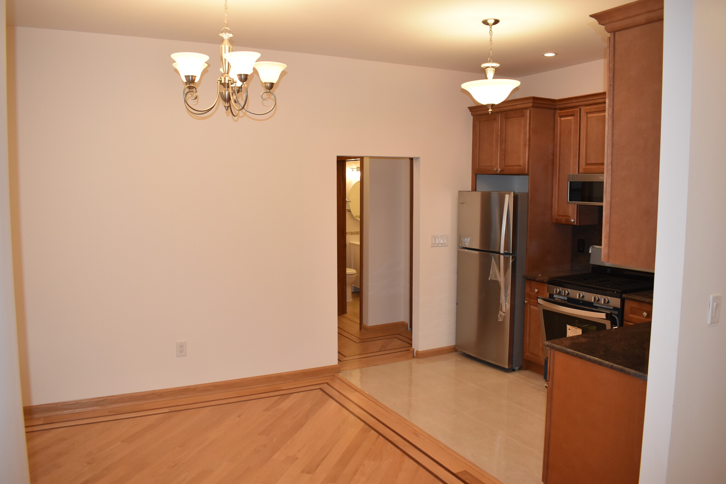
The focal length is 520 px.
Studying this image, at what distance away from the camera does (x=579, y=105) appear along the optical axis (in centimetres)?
434

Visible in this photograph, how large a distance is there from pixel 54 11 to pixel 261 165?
1.69 m

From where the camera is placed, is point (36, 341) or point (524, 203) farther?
point (524, 203)

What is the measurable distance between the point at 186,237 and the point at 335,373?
5.79ft

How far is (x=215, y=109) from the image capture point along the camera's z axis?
406 centimetres

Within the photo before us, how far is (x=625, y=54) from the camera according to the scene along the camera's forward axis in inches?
90.5

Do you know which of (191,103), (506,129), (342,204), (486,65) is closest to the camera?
(486,65)

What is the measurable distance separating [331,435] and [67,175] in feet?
8.51

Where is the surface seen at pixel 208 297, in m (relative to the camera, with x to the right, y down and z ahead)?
(-1.23, 0.44, 4.16)

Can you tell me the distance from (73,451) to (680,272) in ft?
11.4

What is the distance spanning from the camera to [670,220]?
1934 millimetres

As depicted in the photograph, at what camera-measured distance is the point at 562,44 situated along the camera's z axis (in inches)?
157

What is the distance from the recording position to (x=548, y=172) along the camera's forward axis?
4660 millimetres

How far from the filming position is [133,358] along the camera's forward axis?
3.97 meters

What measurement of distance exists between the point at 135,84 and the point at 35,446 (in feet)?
8.34

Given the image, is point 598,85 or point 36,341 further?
point 598,85

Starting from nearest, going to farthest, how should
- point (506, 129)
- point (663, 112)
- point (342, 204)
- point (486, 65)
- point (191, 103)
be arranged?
1. point (663, 112)
2. point (486, 65)
3. point (191, 103)
4. point (506, 129)
5. point (342, 204)

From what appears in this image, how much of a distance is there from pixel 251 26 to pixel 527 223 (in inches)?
110

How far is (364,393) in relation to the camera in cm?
419

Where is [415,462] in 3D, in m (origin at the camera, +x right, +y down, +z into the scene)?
(0.32, 1.32, 3.12)

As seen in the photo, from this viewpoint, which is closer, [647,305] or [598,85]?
[647,305]

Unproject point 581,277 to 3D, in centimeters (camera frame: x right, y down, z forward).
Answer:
(183, 30, 435)

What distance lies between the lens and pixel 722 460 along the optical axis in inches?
89.0
